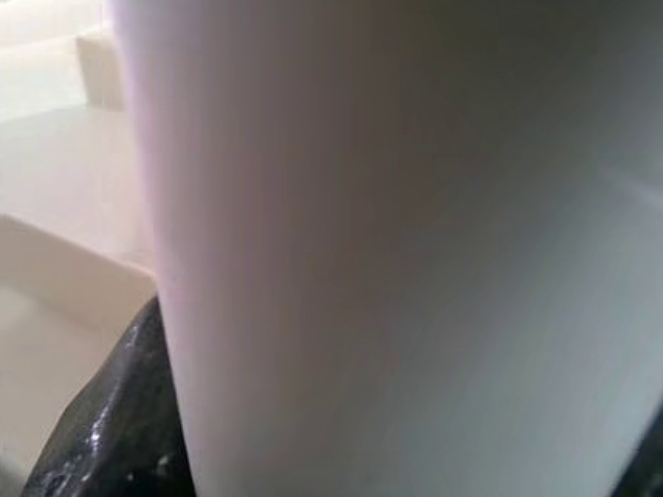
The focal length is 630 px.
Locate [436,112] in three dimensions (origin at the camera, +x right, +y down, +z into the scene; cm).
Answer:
(0.7, -0.9, 4.4)

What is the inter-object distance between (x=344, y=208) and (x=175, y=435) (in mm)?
28

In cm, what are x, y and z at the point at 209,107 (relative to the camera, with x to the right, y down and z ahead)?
(-1.0, -1.1, 4.9)

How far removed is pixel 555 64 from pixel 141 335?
0.049m

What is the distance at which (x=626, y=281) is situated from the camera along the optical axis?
5.4cm

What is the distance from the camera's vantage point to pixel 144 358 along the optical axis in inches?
2.54

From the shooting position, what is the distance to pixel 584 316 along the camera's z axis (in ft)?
0.176

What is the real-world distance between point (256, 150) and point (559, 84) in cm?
2.2

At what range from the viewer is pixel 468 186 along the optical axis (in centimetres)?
4.6

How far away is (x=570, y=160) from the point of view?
46mm

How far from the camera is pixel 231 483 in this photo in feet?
0.186

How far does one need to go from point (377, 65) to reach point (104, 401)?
42mm

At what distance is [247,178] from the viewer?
5.0cm

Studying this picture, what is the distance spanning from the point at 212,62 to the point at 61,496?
41mm

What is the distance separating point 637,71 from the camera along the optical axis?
0.043 m

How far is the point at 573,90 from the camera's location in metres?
0.043

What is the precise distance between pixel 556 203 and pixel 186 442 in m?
0.039

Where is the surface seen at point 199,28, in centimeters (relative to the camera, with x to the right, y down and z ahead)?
(-1.0, -1.7, 4.7)
